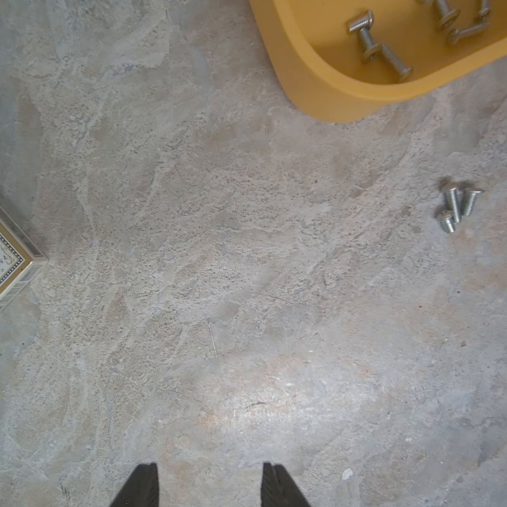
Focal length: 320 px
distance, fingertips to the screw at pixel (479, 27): 25.5 centimetres
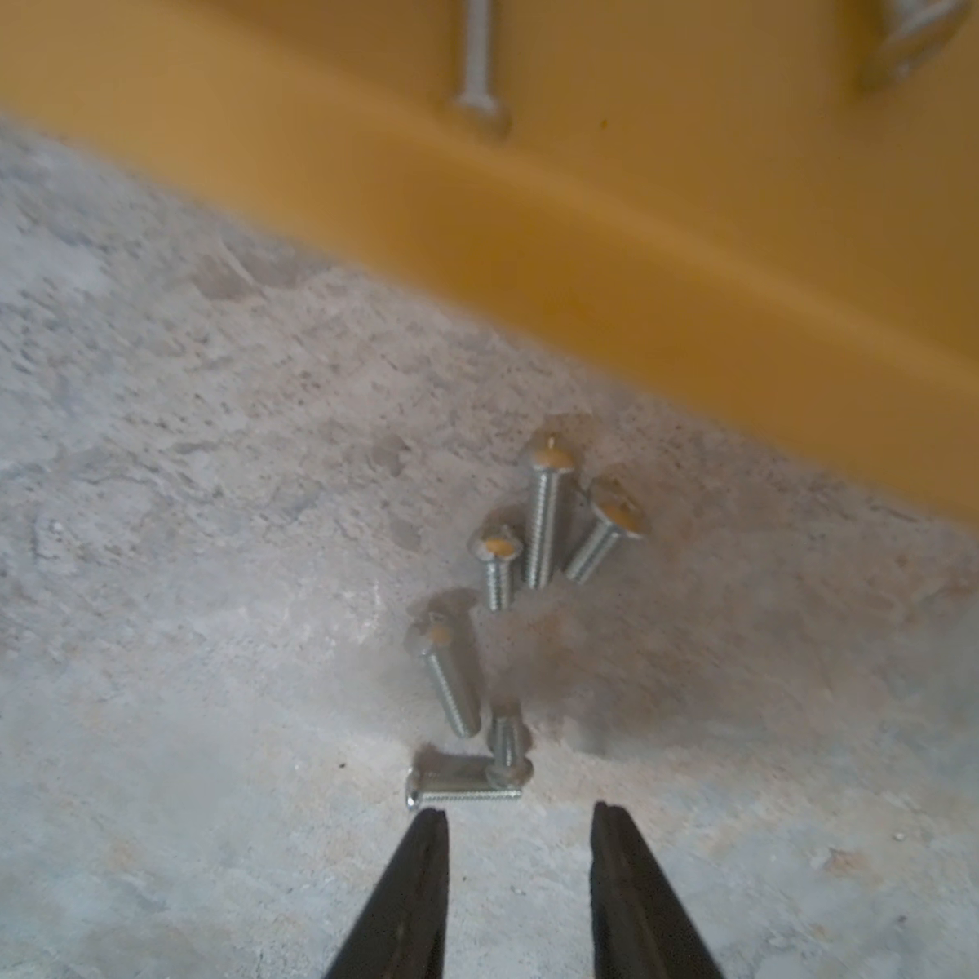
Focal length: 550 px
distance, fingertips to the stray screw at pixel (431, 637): 3.5 centimetres
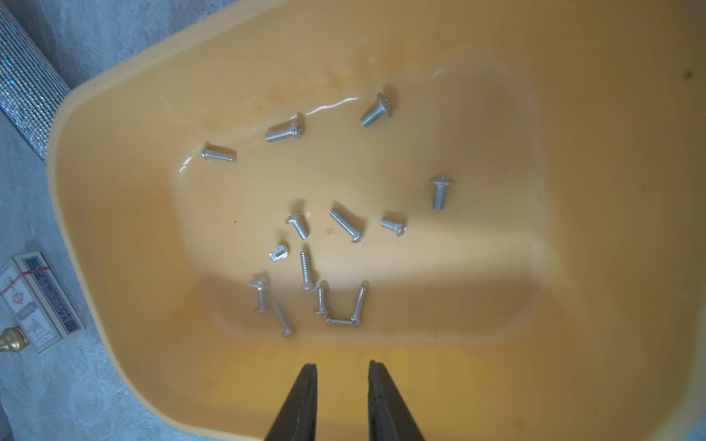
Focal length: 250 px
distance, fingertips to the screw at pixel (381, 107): 11.8 centimetres
